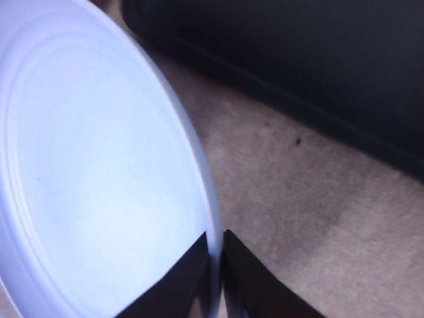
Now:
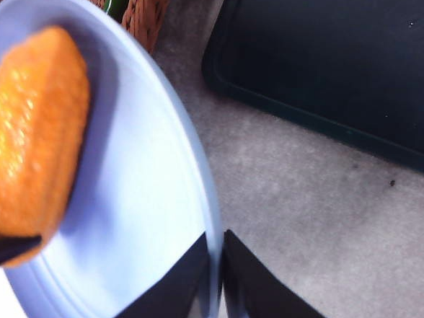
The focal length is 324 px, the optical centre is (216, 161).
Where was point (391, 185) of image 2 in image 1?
[296, 144]
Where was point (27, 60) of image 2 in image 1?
out of view
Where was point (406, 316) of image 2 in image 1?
[297, 267]
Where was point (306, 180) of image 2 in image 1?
[220, 135]
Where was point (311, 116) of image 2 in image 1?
[231, 69]
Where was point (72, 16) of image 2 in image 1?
out of view
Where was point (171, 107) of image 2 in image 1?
moved
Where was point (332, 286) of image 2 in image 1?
hidden
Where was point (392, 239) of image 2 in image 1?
[292, 194]
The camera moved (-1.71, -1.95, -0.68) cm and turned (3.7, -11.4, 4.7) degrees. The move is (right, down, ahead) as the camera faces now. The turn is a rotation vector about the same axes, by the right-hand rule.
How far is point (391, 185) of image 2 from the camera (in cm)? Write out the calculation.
Same point in image 1: (296, 144)
Lens distortion: small
With the camera's turn undone = (296, 144) rotated by (-3.7, 11.4, -4.7) degrees = (368, 155)
Parallax in y = 155 - 185 = -30 px
Pixels from centre = 155 - 161 = -6 px
Depth = (focal length * move down - pixels from centre * move ahead) / parallax = (324 * (-1.95) - (-6) * (-0.68)) / (-30) = (-631.8 - 4.08) / (-30) = -635.88 / (-30) = 21.2 cm
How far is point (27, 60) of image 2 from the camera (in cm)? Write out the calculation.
Same point in image 1: out of view, so can't triangulate
Depth by eye ≈ 13.2 cm
